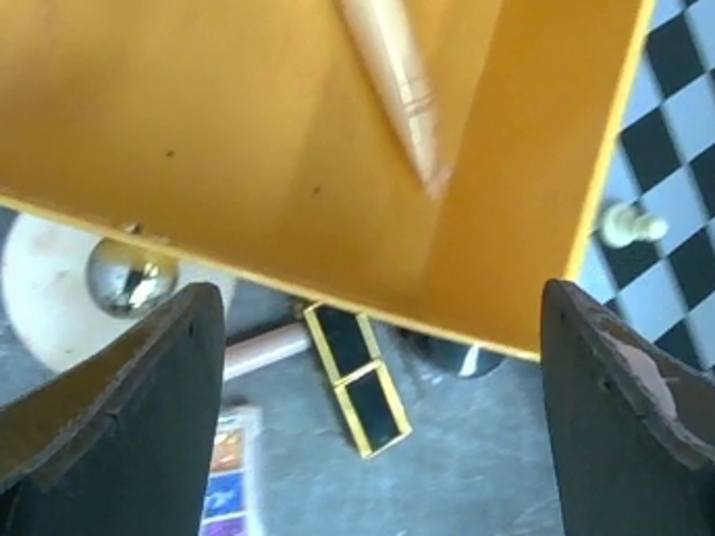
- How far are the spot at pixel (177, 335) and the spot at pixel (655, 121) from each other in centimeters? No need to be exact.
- ~38 cm
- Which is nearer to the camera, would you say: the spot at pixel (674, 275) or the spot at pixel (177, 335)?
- The spot at pixel (177, 335) is closest.
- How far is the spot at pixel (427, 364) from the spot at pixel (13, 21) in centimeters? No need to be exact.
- Around 25 cm, point to point.
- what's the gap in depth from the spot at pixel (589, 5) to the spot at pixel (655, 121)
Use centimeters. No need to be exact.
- By about 18 cm.
